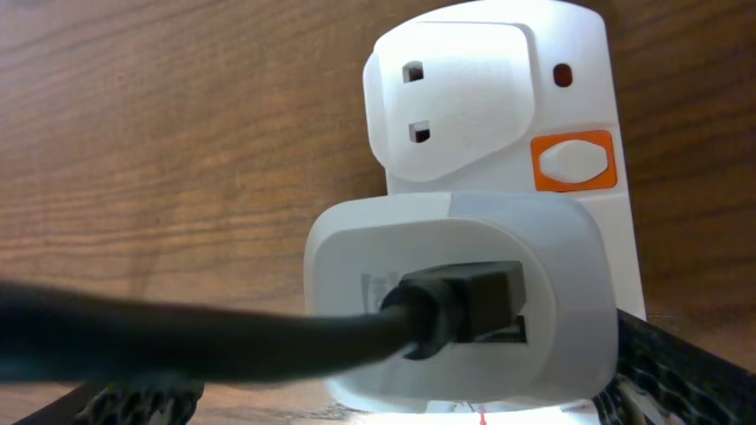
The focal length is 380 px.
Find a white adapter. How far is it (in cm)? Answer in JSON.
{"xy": [491, 108], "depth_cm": 10.5}
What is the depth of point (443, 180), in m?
0.111
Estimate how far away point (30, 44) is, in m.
0.232
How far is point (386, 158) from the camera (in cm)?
11.7
